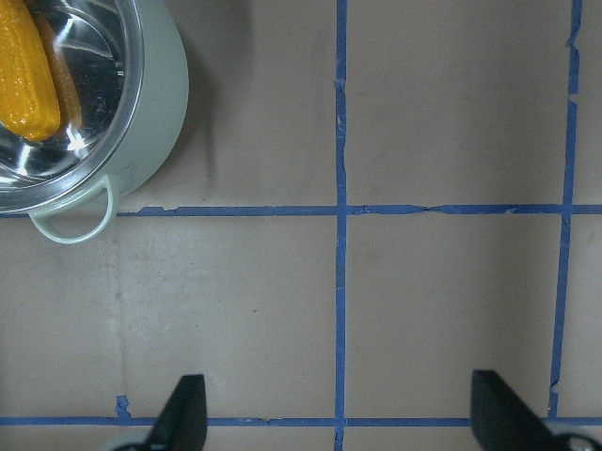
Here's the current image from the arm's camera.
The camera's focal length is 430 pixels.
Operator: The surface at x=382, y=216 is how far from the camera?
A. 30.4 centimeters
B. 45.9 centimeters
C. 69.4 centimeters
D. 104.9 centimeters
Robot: B
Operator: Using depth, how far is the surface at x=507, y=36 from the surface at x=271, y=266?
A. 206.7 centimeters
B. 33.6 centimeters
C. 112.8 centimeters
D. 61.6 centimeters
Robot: B
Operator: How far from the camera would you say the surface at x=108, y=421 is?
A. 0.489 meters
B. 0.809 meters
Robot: A
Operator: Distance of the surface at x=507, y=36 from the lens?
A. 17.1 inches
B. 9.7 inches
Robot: A
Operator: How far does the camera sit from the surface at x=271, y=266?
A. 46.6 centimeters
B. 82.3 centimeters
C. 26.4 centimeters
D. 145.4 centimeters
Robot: A
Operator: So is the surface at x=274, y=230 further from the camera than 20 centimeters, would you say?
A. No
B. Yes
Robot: B
